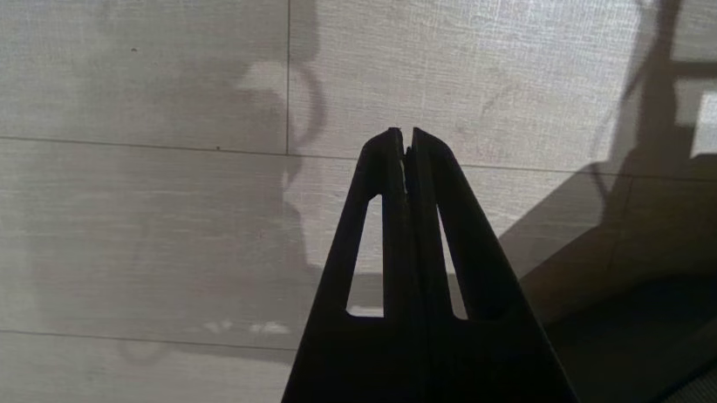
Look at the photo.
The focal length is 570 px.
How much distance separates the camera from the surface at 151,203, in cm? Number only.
47.7
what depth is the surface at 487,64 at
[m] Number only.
0.422
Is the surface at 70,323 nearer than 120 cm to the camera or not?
yes
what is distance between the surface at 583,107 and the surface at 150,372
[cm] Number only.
46.1
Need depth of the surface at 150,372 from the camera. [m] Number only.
0.555
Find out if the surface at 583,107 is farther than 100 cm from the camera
no
